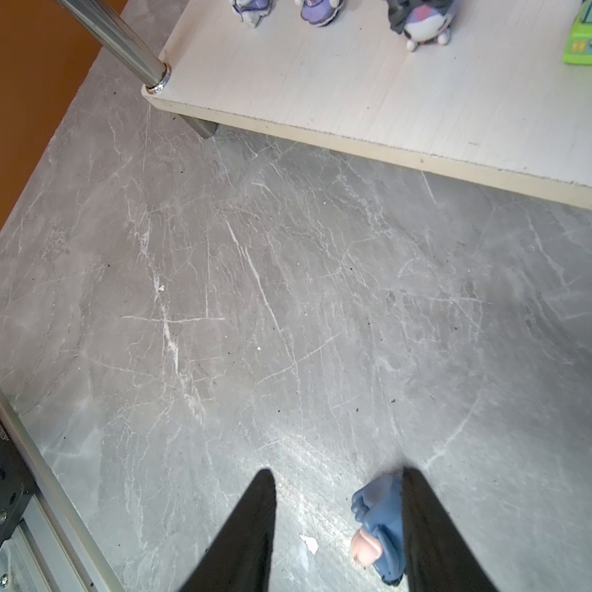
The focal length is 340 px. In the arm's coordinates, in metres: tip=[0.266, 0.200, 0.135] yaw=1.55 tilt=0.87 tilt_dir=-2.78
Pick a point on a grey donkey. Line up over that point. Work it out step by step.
Grey donkey: at (375, 514)
Spot straight below the gripper: (423, 452)
Gap right in the picture ≈ -0.021 m
Gap up in the picture ≈ -0.026 m
Picture right, in the arm's axes = (cos(yaw), sin(yaw)) = (cos(1.55), sin(1.55)) = (0.021, 1.000)
Picture up, in the arm's axes = (-sin(yaw), cos(yaw)) = (-1.000, 0.021)
Move = gap right · picture right + gap up · picture up = -0.021 · (0.021, 1.000) + (-0.026) · (-1.000, 0.021) = (0.026, -0.022) m
Target = tip + move = (0.266, 0.200) + (0.026, -0.022) = (0.292, 0.178) m
Distance to move = √(0.026² + (-0.022)²) = 0.034 m
Lined up to begin with (within 0.02 m)? 0.034 ≥ 0.02, so no
